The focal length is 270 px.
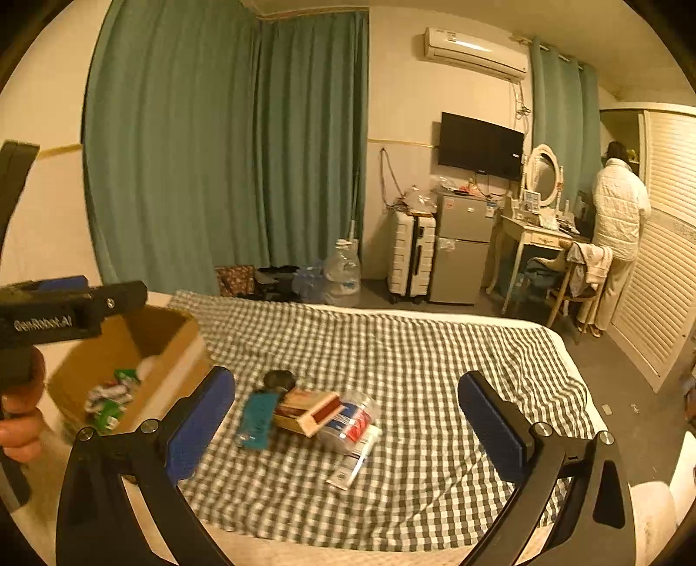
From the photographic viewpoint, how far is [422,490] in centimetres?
28.6

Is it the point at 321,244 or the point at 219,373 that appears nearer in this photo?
the point at 219,373

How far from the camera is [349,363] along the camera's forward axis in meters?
0.515

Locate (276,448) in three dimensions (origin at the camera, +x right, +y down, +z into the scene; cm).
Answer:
(-10.9, 23.7, 34.8)

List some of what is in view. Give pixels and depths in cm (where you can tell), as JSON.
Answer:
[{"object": "medicine box", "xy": [307, 409], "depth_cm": 32.9}, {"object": "clear plastic-wrapped pack", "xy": [353, 418]}, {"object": "cardboard box", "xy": [170, 344], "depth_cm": 32.7}, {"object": "small fridge", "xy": [461, 248], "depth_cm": 170.5}, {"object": "teal packet", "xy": [258, 418], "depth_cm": 36.4}, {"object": "white suitcase", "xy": [411, 257], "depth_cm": 177.0}]

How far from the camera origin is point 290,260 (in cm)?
237.5

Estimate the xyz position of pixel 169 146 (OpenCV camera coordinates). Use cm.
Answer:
(-87.9, -71.5, 95.8)

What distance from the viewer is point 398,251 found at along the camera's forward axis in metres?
1.755

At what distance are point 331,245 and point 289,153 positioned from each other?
86.2 cm

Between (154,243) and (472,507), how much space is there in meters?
1.424

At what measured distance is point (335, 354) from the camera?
0.537m

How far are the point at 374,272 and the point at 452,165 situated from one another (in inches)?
43.27

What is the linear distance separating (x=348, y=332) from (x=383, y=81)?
199.8cm

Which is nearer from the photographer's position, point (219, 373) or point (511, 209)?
point (219, 373)

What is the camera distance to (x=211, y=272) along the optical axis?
1.515 metres

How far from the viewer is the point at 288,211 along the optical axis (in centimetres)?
216.8

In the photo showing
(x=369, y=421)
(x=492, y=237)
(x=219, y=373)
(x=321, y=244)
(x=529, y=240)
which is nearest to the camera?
(x=219, y=373)

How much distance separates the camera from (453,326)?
594 mm
